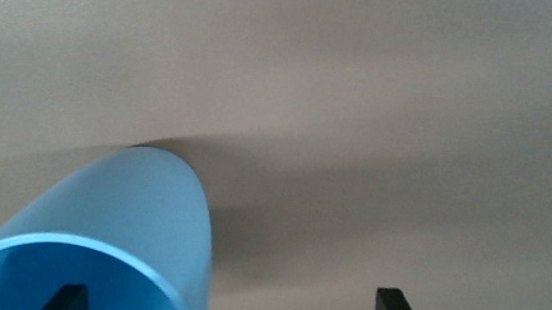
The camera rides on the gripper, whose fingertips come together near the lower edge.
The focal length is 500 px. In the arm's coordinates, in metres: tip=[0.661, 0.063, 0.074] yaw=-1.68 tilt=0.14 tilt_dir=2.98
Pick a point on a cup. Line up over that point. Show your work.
Cup: pixel (120, 231)
Going straight down, the gripper lands at: (246, 200)
Gap right in the image ≈ -0.031 m
Gap up in the image ≈ 0.035 m, after correcting for the viewing angle (in raw pixels, the point is below the landing spot)
Image right, in the arm's axes = (cos(yaw), sin(yaw)) = (cos(-1.68), sin(-1.68)) = (-0.109, -0.994)
Image up, in the arm's axes = (-sin(yaw), cos(yaw)) = (0.994, -0.109)
Move = gap right * image right + gap up * image up = -0.031 * (-0.109, -0.994) + 0.035 * (0.994, -0.109) = (0.038, 0.027) m
Target = tip + move = (0.661, 0.063) + (0.038, 0.027) = (0.699, 0.090) m
Length of the move = sqrt(0.038^2 + 0.027^2) = 0.047 m
Lined up already (within 0.02 m)? 0.047 >= 0.02, so no
